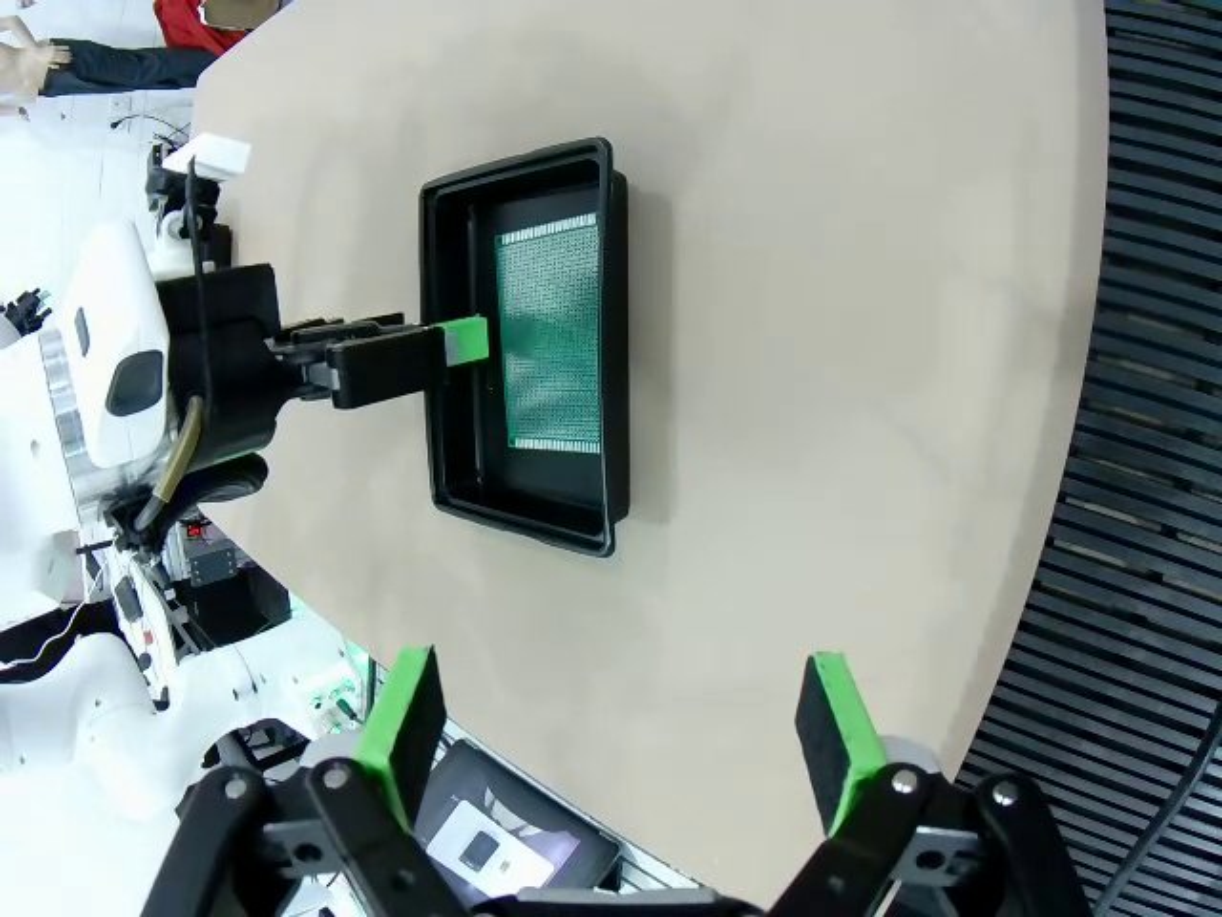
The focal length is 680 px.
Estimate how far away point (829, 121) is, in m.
0.240
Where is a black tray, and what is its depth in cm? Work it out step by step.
Position in the image: (562, 497)
Endpoints: (523, 158), (526, 534)
Span in pixels = sqrt((526 - 523)^2 + (534 - 158)^2) = 376 px
Actual span: about 19.0 cm
Distance = focal length * actual span / span in pixels = 680 * 19.0 / 376 = 34.4 cm
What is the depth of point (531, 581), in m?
0.401
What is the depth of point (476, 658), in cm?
45.4
